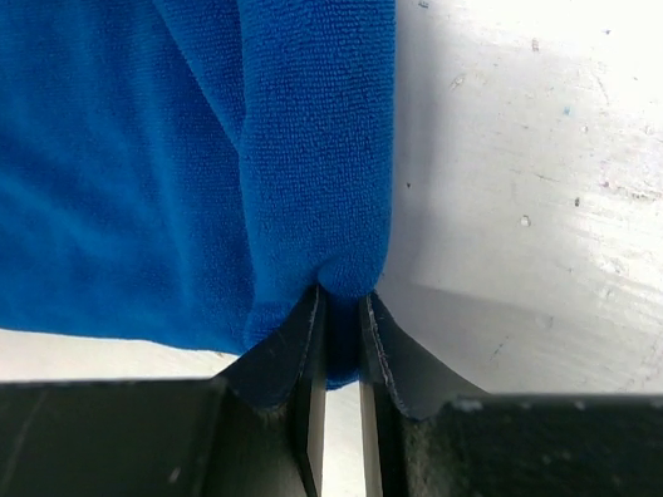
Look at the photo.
Query: What's the spatial distance between the spot at pixel (388, 271) and the spot at pixel (411, 296)?
a) 1.1 cm b) 2.3 cm
Result: a
Query: Which one is closer up, the spot at pixel (388, 271) or the spot at pixel (471, 162)?
a) the spot at pixel (471, 162) b) the spot at pixel (388, 271)
Result: a
Query: Compute the depth of the spot at pixel (345, 324) in camera coordinates.
a) 3.2 cm b) 6.8 cm c) 14.5 cm d) 30.9 cm
Result: c
Query: How do the spot at pixel (411, 296) and the spot at pixel (519, 402) compare, which is closer to the camera?
a) the spot at pixel (411, 296) b) the spot at pixel (519, 402)
Result: b
Query: Less than 23 cm from the camera: is that where the spot at pixel (359, 62) is?
a) Yes b) No
Result: a
Query: how far away is the spot at pixel (312, 326) from the camera in this shot
a) 50.1 cm b) 23.4 cm c) 11.0 cm
Result: c
Query: The spot at pixel (359, 62) and the spot at pixel (312, 326): distance?
a) 13.8 cm b) 6.8 cm
Result: b
Query: I'd like to know the distance between the spot at pixel (471, 162) and the spot at pixel (345, 324).
a) 3.3 cm b) 5.8 cm c) 1.9 cm d) 1.1 cm
Result: b
